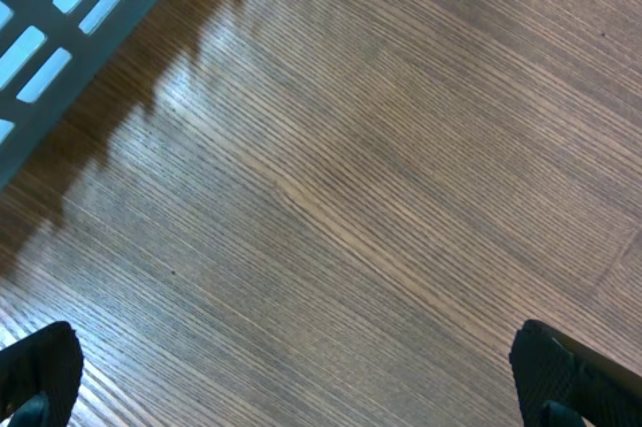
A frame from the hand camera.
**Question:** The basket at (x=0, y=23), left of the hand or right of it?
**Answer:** It's left for the basket at (x=0, y=23).

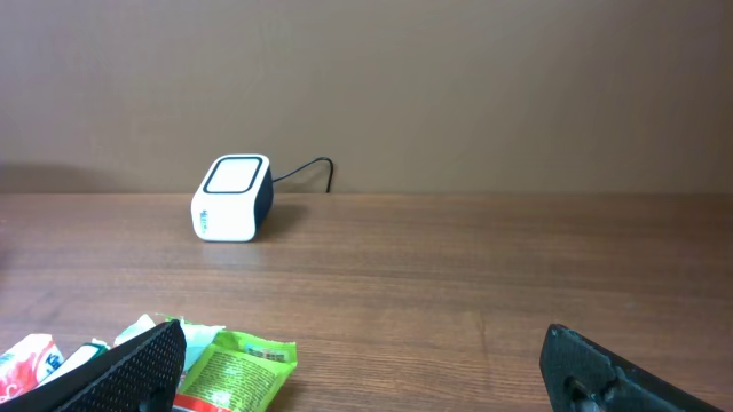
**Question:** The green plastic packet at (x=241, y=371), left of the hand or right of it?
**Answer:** It's left for the green plastic packet at (x=241, y=371).

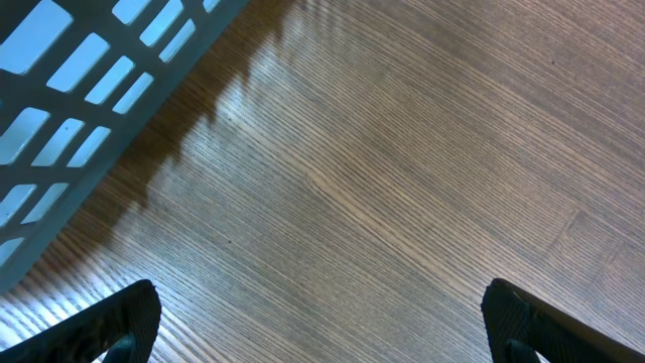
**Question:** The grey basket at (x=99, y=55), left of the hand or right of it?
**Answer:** It's left for the grey basket at (x=99, y=55).

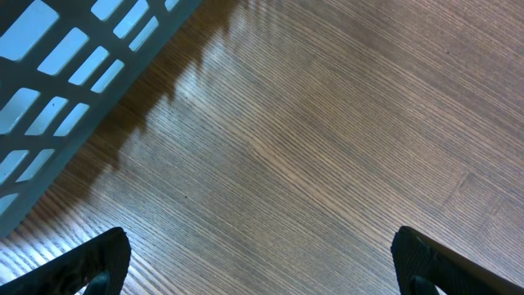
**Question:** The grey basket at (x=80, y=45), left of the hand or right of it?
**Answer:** It's left for the grey basket at (x=80, y=45).

